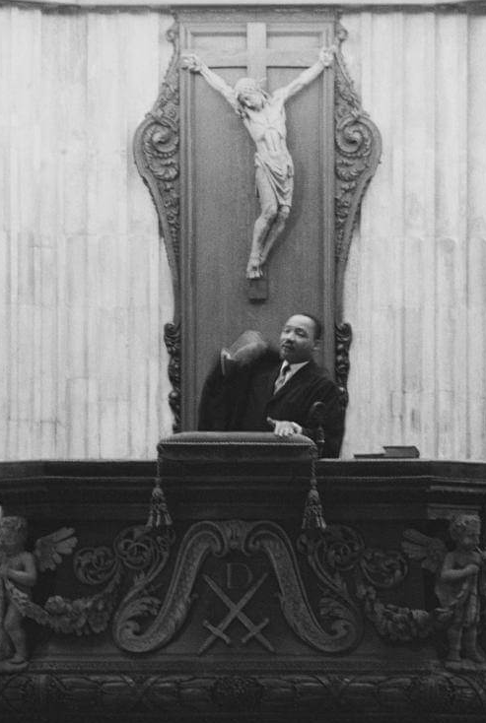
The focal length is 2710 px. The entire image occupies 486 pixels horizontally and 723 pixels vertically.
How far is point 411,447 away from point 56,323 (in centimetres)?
240

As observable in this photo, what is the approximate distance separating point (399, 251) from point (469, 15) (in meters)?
1.38

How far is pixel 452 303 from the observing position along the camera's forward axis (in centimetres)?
1491

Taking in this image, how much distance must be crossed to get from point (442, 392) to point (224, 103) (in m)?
2.01

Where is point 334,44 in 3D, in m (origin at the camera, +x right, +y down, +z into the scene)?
(0.51, -1.76, 15.05)

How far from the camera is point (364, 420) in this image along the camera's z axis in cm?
1489

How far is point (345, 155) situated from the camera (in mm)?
15011

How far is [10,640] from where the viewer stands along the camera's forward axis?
43.0ft

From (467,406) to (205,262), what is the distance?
164 centimetres

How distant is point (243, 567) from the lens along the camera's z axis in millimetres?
12989

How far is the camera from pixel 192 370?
14836 mm

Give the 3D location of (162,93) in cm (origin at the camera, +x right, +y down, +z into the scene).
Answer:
(-45, -149, 1503)

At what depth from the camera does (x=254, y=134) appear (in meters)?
14.9

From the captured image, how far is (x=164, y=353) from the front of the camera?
14937 mm

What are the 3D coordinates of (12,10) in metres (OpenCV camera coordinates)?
(-1.28, -1.94, 14.98)

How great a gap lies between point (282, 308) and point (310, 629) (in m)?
2.52

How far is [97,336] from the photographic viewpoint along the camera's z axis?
48.9 ft

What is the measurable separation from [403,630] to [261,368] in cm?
226
